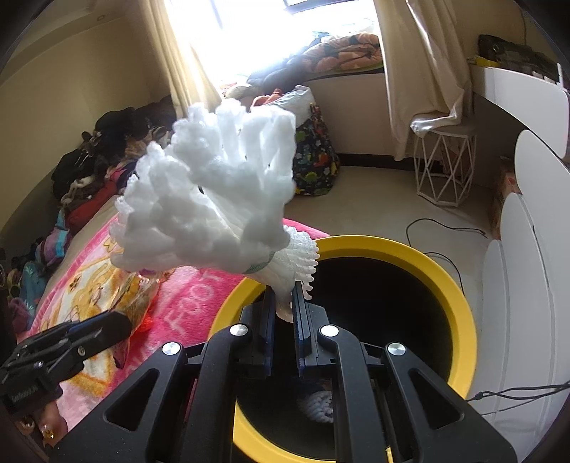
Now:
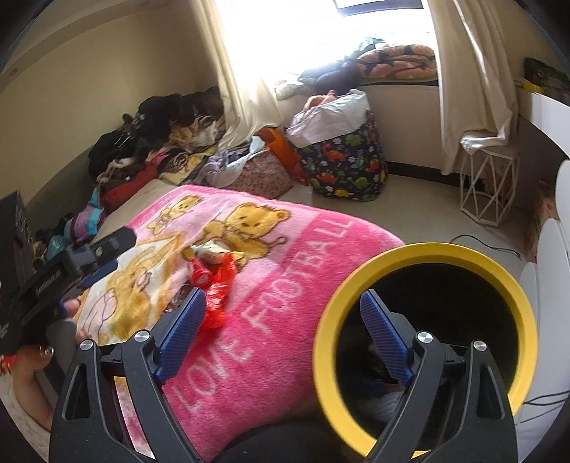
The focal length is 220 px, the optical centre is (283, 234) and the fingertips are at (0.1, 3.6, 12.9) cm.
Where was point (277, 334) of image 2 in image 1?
[190, 335]
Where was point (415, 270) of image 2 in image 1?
[335, 264]
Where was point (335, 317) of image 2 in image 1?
[228, 317]
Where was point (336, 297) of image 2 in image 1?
[230, 297]
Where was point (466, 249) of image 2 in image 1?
[386, 240]
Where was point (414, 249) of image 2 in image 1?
[330, 242]
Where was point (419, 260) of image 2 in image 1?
[337, 253]
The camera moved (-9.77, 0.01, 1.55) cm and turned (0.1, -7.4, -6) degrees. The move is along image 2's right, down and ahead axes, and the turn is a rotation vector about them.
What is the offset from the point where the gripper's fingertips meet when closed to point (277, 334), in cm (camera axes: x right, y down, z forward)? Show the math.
Match in image 1: (190, 335)
Lens distortion: too large to triangulate
Estimated depth: about 25.3 cm
Right of the camera: about -0.8 cm
Down from the camera: about 12.5 cm
Offset = (right, down, depth) - fingertips = (-0.8, 12.5, 25.3) - (0.1, 3.6, 12.9) = (-0.9, 8.9, 12.4) cm
Is that point where the fingertips would close? no
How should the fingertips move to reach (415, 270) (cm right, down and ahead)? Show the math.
Match in image 1: (335, 264)
Lens distortion: too large to triangulate
Estimated depth: about 25.2 cm
Right of the camera: about 17.6 cm
Down from the camera: about 4.9 cm
Offset = (right, down, depth) - fingertips = (17.6, 4.9, 25.2) - (0.1, 3.6, 12.9) = (17.5, 1.3, 12.3) cm
Is that point where the fingertips would close? no
